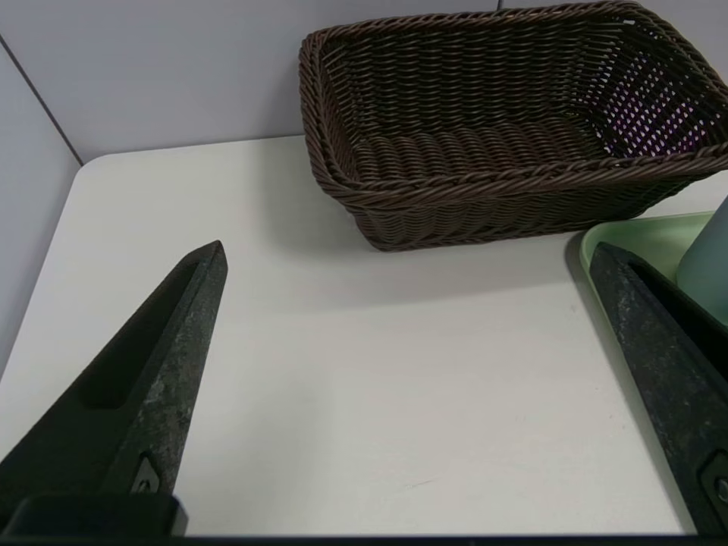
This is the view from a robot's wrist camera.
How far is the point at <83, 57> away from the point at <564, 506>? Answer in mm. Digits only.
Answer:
485
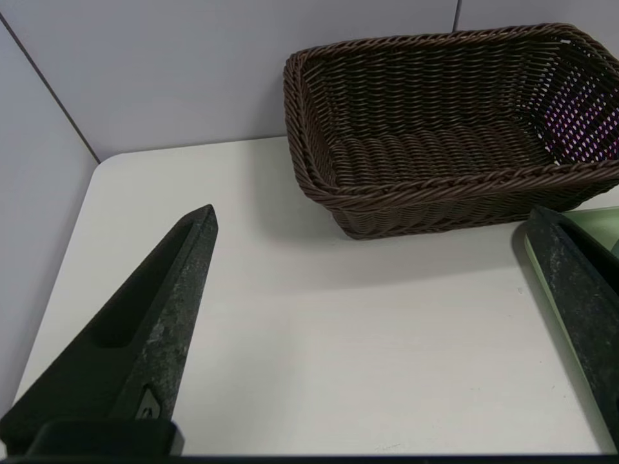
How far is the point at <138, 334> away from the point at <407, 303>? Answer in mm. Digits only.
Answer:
292
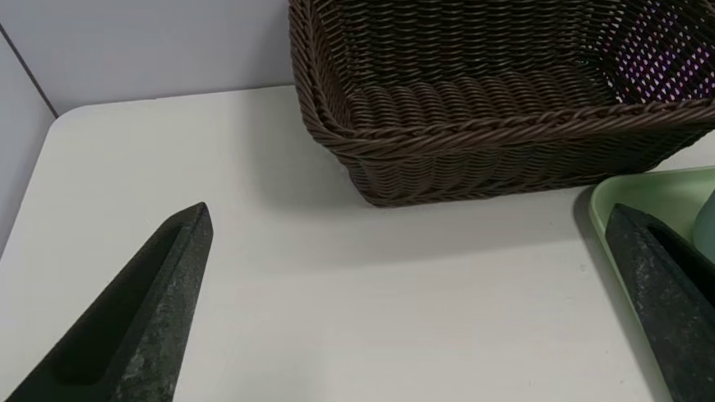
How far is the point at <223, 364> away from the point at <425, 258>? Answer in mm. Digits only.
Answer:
150
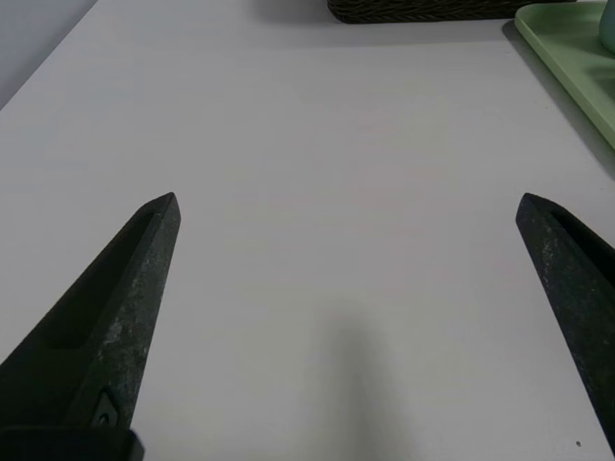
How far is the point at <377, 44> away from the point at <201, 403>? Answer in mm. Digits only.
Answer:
332
